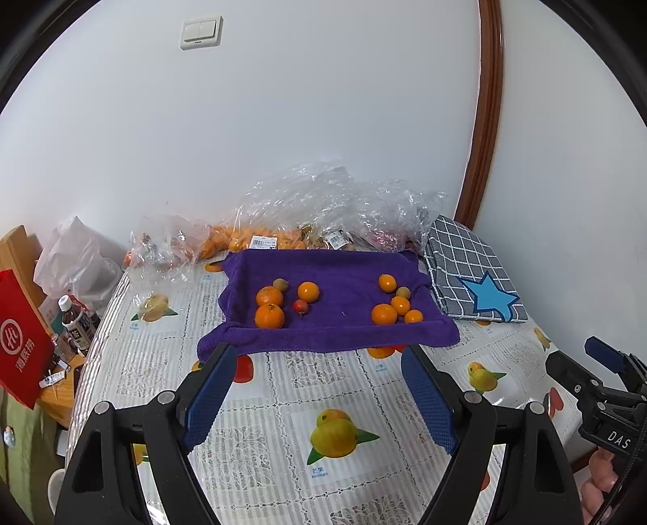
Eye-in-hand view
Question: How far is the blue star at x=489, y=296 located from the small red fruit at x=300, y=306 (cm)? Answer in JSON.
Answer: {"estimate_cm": 39.5}

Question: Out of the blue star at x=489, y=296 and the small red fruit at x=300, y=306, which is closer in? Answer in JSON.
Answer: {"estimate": "small red fruit"}

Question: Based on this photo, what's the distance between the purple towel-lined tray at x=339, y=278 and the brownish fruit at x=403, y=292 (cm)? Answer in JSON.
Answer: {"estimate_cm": 12.3}

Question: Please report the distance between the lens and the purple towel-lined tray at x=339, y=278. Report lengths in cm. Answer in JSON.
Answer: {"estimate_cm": 47.1}

